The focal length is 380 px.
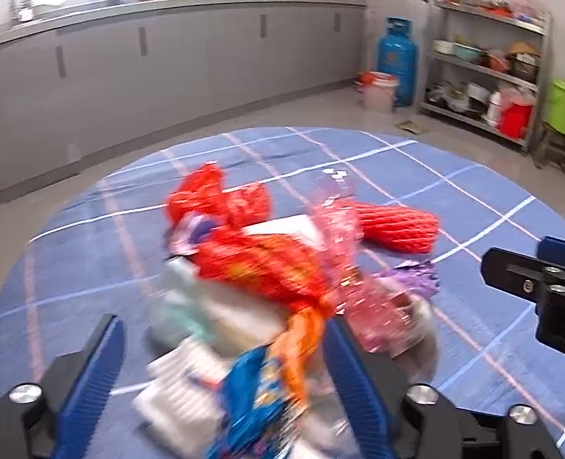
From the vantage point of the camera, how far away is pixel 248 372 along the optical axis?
0.147 metres

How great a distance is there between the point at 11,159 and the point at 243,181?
150.6 centimetres

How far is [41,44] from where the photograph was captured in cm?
120.9

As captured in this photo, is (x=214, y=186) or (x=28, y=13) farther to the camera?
(x=28, y=13)

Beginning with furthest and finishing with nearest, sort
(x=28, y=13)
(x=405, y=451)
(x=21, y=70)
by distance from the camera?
(x=28, y=13) > (x=21, y=70) > (x=405, y=451)

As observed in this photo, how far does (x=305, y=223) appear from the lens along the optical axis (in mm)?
299

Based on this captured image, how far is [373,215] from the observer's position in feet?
1.076

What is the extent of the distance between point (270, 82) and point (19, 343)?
2395 mm

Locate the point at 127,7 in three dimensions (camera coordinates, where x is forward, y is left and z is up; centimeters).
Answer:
(142.4, 68.3, 104.5)

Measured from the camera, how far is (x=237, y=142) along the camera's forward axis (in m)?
0.478

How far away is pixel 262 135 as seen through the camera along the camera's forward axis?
0.497 metres

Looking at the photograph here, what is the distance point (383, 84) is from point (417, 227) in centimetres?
236.2

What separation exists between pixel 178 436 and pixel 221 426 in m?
0.037

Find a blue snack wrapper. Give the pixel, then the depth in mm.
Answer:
(252, 410), 135 mm

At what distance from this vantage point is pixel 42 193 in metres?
1.491

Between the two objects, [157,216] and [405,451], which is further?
[157,216]

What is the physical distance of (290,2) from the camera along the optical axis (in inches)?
85.07

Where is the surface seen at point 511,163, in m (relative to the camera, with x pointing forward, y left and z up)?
(2.055, -1.482, 0.405)
